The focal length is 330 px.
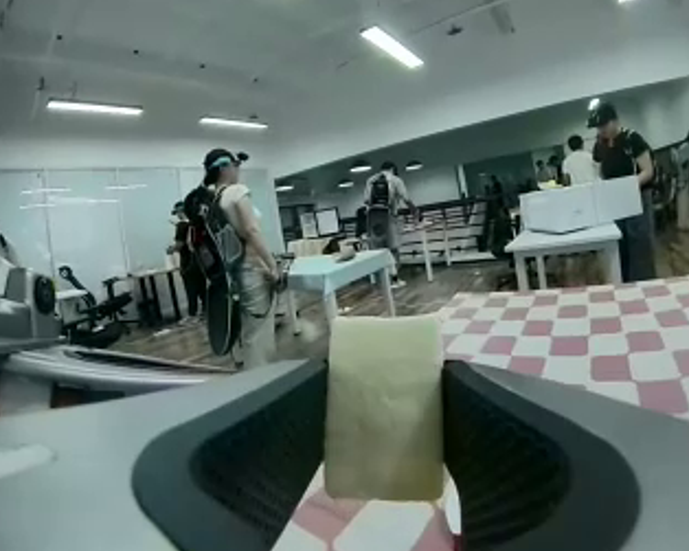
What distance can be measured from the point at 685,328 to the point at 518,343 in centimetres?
32.3

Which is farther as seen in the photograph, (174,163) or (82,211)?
(174,163)

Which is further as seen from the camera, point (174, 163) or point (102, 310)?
point (174, 163)

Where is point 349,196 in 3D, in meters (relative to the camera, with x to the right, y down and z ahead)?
(0.086, -1.453, 6.042)

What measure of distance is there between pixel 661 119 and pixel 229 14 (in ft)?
21.332

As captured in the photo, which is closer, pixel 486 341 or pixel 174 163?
pixel 486 341

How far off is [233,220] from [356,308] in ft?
6.983

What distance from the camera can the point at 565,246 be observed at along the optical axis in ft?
4.603

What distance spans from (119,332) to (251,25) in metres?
3.682

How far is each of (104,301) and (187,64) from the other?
362.3 centimetres

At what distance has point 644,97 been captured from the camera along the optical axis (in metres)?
3.572

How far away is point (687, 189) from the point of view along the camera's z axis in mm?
3002

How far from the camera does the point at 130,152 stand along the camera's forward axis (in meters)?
4.817

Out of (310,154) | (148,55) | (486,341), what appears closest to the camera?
(486,341)

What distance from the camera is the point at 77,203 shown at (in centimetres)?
436.9

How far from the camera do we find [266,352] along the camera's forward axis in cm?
210.0

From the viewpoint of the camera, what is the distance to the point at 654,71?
257.5 cm

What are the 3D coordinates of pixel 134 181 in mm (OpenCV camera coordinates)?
(-3453, -1391, 4905)

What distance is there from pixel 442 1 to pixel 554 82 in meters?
1.893

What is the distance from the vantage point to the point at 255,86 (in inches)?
205.98

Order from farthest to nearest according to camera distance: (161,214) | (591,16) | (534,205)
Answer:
(161,214) → (591,16) → (534,205)

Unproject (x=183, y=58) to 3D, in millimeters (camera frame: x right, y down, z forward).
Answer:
(-2407, -2951, 3915)

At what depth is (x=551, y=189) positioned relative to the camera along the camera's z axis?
1.585 meters
